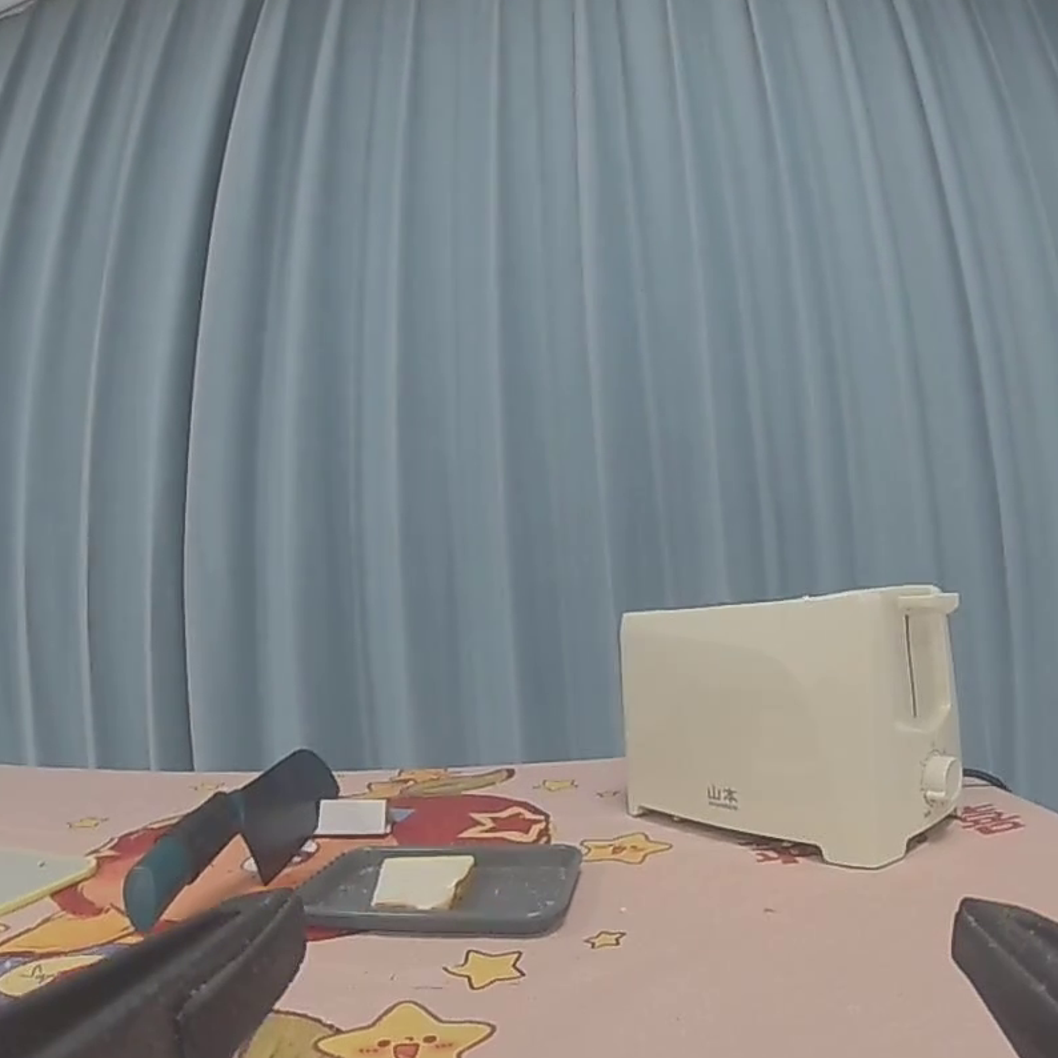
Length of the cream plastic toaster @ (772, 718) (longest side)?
around 23.5 centimeters
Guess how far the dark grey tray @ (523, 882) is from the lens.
around 37.7 centimeters
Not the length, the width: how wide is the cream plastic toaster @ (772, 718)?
around 14.7 centimeters
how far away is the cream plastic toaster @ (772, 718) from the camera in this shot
around 41.7 centimeters
